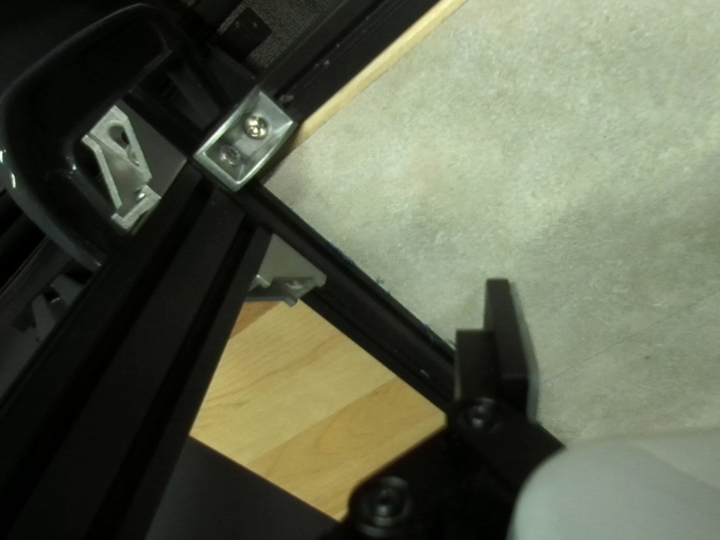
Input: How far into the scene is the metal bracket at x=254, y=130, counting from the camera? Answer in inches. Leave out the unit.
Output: 9.1
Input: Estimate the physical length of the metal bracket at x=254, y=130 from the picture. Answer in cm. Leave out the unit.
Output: 3.4
